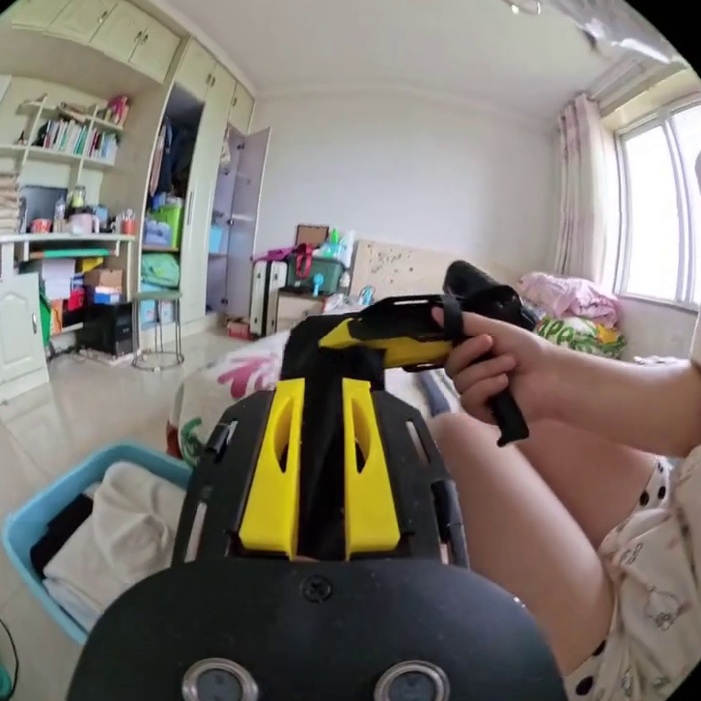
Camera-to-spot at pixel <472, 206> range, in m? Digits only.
2.6

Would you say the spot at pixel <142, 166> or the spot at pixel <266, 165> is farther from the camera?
spot at pixel <266, 165>

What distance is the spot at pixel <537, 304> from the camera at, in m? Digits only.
2.0

